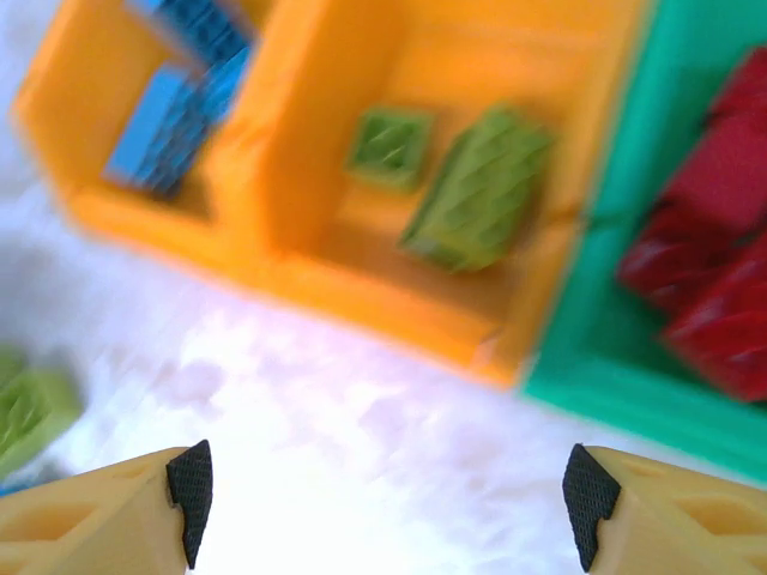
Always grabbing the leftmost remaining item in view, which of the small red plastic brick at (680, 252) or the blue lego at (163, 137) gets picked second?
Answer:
the small red plastic brick
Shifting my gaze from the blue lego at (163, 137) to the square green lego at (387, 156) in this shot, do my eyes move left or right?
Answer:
right
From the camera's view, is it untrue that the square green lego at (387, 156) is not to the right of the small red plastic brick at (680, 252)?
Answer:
no
